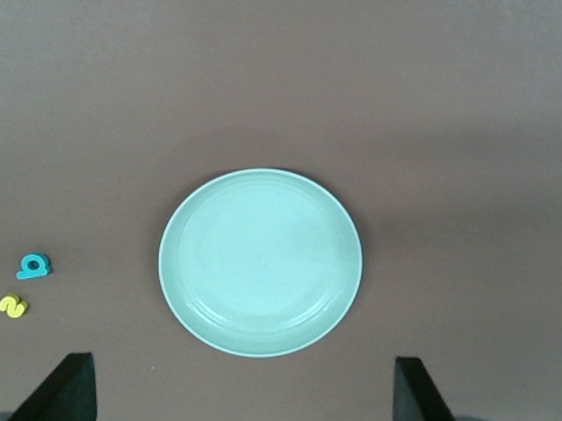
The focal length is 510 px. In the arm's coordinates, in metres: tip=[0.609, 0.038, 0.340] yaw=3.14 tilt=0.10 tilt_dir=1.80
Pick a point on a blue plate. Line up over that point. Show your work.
Blue plate: at (260, 249)
Going straight down, the gripper lands at: (259, 172)
Offset right in the image ~ -0.001 m
Offset up in the image ~ -0.082 m
Image right, in the arm's axes = (cos(yaw), sin(yaw)) = (cos(3.14), sin(3.14)) = (-1.000, 0.002)
Image up, in the arm's axes = (-sin(yaw), cos(yaw)) = (-0.002, -1.000)
Move = offset right * image right + offset up * image up = -0.001 * (-1.000, 0.002) + (-0.082) * (-0.002, -1.000) = (0.001, 0.082) m
Goal = tip + move = (0.609, 0.038) + (0.001, 0.082) = (0.610, 0.120) m
Length of the move = sqrt(0.001**2 + 0.082**2) = 0.082 m
Lined up already (within 0.02 m)? 0.082 >= 0.02, so no
